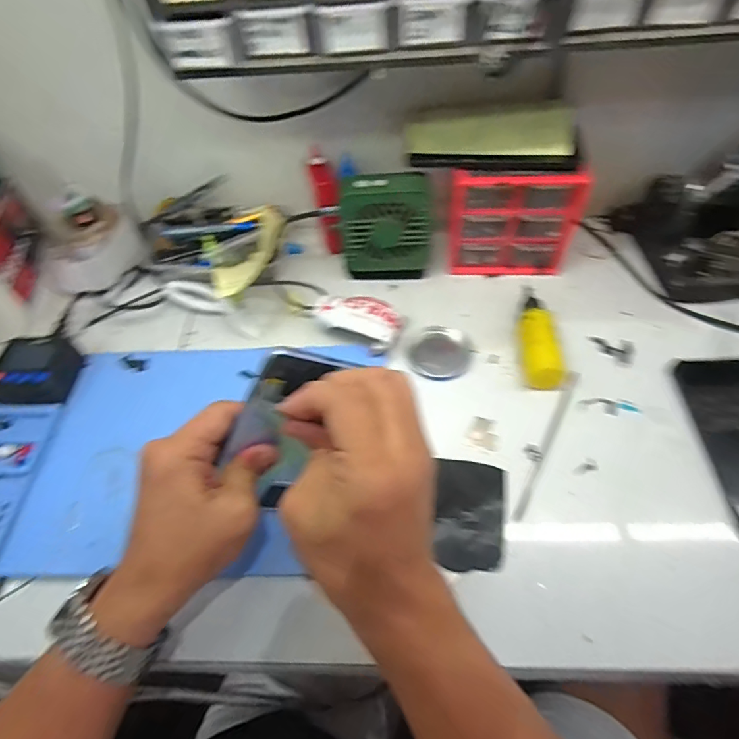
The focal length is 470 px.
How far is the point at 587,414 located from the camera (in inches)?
17.01

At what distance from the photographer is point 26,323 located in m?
0.542

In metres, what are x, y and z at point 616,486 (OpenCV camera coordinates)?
(0.206, 0.097, 0.390)

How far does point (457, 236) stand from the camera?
523 millimetres

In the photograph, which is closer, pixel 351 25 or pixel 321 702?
pixel 351 25

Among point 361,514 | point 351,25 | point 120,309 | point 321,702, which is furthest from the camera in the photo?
point 120,309

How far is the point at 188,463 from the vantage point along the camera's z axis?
0.279 m

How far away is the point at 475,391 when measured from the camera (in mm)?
454

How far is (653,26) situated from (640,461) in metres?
0.334

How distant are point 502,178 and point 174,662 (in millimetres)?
496

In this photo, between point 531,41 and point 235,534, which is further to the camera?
point 531,41

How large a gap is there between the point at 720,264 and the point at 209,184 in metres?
0.571

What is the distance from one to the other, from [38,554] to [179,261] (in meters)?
0.336

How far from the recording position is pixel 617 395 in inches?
17.37

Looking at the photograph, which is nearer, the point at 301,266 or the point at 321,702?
the point at 321,702

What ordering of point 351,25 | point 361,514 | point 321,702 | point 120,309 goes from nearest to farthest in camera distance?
point 361,514 < point 351,25 < point 321,702 < point 120,309

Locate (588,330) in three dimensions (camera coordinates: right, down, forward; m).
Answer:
(0.228, -0.041, 0.487)

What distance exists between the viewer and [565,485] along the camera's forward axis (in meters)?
0.395

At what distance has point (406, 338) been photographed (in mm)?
493

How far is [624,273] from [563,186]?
0.147 meters

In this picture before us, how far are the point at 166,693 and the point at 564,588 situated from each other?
14.29 inches

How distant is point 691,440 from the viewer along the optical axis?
0.410 meters

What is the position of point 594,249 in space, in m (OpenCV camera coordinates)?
(0.267, -0.143, 0.557)
